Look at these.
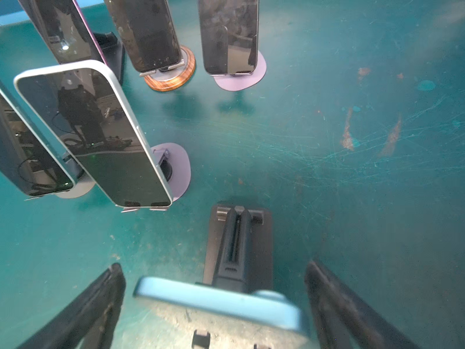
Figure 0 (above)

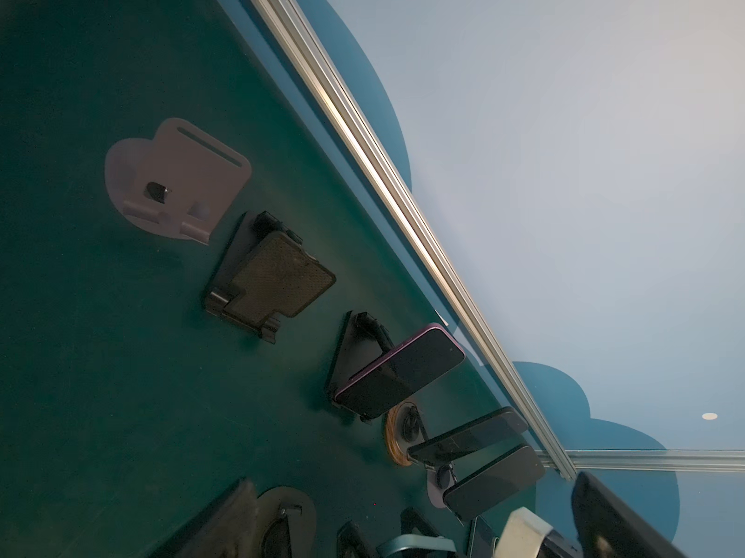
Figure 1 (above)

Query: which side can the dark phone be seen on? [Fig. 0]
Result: left
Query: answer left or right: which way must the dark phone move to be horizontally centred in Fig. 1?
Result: left
